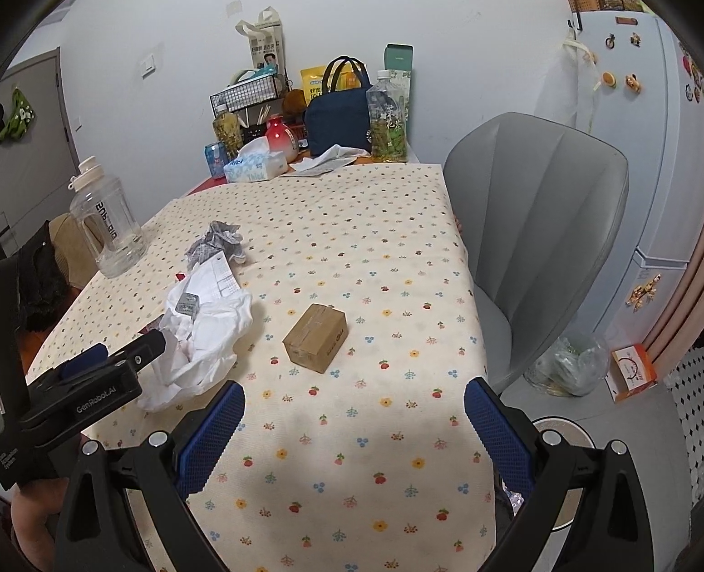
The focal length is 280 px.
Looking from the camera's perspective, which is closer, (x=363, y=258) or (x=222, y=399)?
(x=222, y=399)

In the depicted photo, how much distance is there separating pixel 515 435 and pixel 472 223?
2.188 feet

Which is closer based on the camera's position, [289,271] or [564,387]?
[289,271]

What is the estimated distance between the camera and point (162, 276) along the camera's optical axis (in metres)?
0.347

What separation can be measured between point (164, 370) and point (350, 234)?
273 millimetres

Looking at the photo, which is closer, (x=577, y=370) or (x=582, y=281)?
(x=582, y=281)

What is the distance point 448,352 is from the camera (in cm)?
20.9

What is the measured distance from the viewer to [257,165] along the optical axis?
1.875ft

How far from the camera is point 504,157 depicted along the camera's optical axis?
534mm

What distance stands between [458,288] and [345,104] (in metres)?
0.579

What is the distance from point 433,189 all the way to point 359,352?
1.207 ft

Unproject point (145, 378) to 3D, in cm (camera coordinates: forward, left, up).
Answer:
(18.3, 17.9, -7.7)

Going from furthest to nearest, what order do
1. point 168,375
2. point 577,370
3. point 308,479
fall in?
point 577,370
point 168,375
point 308,479

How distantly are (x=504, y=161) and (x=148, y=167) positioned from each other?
149.4 centimetres

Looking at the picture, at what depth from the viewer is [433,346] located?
0.707ft

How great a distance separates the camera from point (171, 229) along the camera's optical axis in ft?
1.602

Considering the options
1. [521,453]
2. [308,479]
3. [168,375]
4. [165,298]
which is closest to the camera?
[521,453]

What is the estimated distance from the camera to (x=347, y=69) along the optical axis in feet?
2.115

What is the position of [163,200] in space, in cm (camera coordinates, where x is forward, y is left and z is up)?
(115.4, 96.9, 45.4)

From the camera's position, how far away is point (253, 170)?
1.907ft

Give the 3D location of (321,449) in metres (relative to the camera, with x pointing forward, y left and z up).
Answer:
(0.160, 0.020, -0.107)

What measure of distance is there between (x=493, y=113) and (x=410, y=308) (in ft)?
3.283

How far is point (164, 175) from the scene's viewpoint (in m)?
1.065
